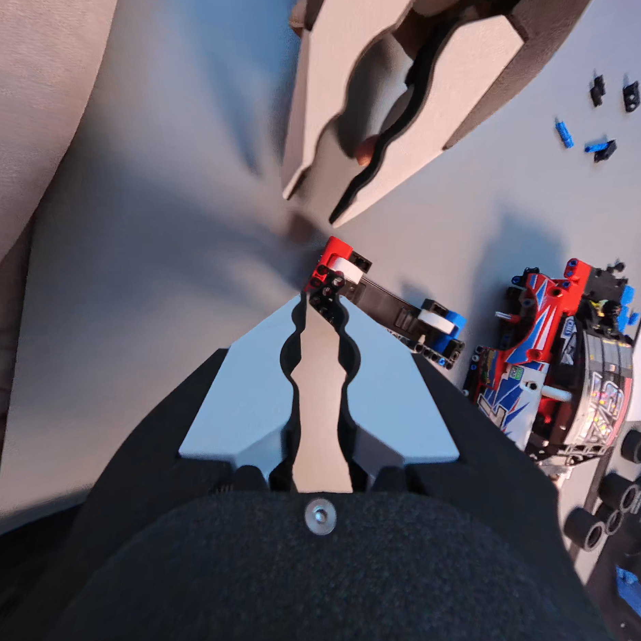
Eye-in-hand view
<question>Can you estimate how far the sub-assembly at 381,300 is from the spot at 110,315 in millimetres? A rough figure will do.</question>
<answer>160</answer>
<question>What's the distance from my viewpoint to the sub-assembly at 381,300 in millimetres? A rough figure will do.</question>
<answer>192</answer>
<question>Compute the depth of the spot at 533,240 in camera coordinates. [millimetres] A rough figure will do.</question>
<answer>247</answer>
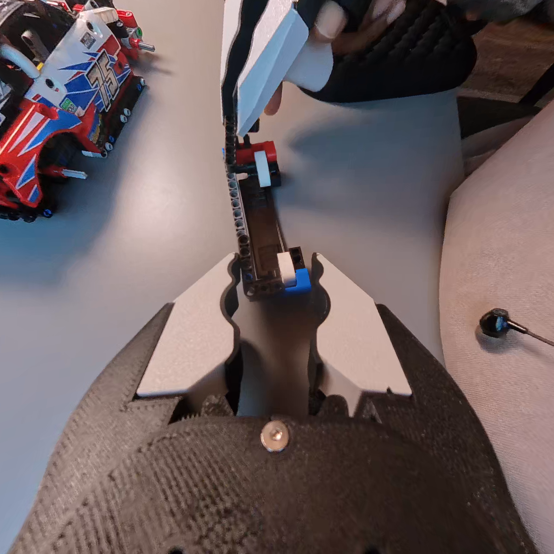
<question>Can you estimate how far the red block at 250,151 is from the long black lego sub-assembly at 254,228 in millimetres? A rough figure will do.</question>
<answer>56</answer>
<question>What's the distance from my viewpoint to the red block at 250,151 in millimetres? A rough figure will do.</question>
<answer>171</answer>
<question>Compute the depth of the spot at 299,535 in camera coordinates. [millimetres] A rough figure will do.</question>
<answer>38</answer>
